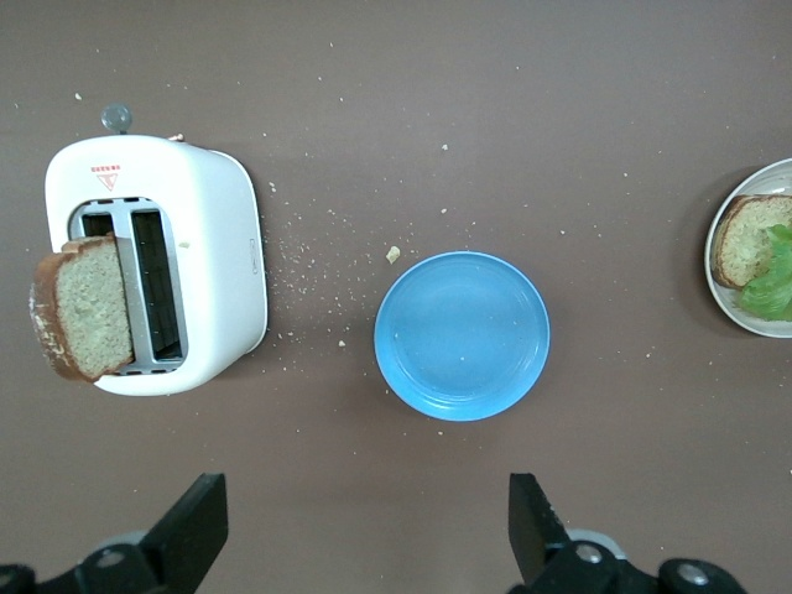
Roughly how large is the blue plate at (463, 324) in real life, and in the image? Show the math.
Physical span ~ 19.6 cm
Edges: (375, 335), (548, 335)
Span in the image = 548 - 375 = 173 px
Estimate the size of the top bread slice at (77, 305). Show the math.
Physical span ~ 10.4 cm
Edges: (68, 242), (88, 380)
Span in the image = sqrt((88 - 68)**2 + (380 - 242)**2) = 139 px
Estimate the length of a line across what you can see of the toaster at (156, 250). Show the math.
Physical span ~ 21.5 cm
Edges: (144, 136), (172, 393)
Span in the image = sqrt((172 - 144)**2 + (393 - 136)**2) = 259 px
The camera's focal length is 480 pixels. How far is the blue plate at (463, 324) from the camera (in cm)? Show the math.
Depth = focal length * physical span / span in the image = 480 * 19.6 / 173 = 54.4 cm
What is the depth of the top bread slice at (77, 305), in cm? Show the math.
Depth = focal length * physical span / span in the image = 480 * 10.4 / 139 = 35.9 cm
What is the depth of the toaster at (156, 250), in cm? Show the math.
Depth = focal length * physical span / span in the image = 480 * 21.5 / 259 = 39.8 cm
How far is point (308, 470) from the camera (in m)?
0.600
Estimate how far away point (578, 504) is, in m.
0.601
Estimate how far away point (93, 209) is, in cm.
39.1
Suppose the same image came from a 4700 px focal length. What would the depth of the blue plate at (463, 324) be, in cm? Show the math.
Depth = focal length * physical span / span in the image = 4700 * 19.6 / 173 = 532.5 cm
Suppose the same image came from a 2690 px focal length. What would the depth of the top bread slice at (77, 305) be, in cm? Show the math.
Depth = focal length * physical span / span in the image = 2690 * 10.4 / 139 = 201.3 cm
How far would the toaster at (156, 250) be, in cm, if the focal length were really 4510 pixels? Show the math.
Depth = focal length * physical span / span in the image = 4510 * 21.5 / 259 = 374.4 cm
